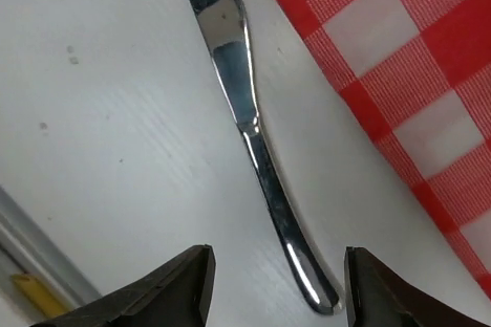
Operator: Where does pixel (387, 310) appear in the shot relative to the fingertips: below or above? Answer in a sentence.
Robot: Pixel (387, 310) appears below the fingertips in the shot.
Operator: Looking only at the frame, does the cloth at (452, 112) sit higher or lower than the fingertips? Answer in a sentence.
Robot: The cloth at (452, 112) is higher in the frame.
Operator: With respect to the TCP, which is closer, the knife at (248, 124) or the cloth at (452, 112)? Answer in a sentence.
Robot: The knife is closer.
